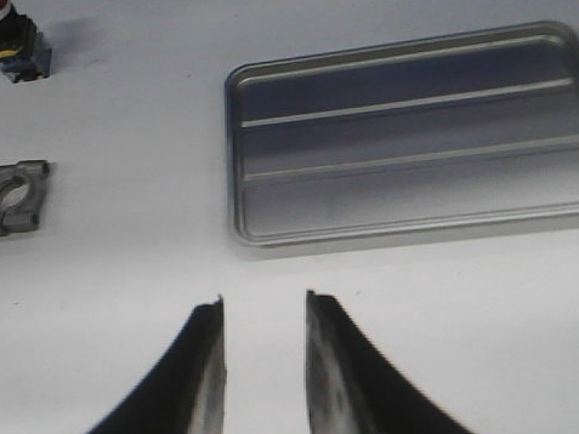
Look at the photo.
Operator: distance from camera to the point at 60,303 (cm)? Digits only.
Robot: 36.4
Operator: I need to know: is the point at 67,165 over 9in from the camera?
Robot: yes
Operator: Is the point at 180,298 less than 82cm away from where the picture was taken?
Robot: yes
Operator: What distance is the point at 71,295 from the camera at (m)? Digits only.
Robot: 0.366
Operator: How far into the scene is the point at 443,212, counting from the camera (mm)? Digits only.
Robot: 359
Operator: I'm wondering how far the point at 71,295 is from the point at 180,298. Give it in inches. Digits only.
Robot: 2.8
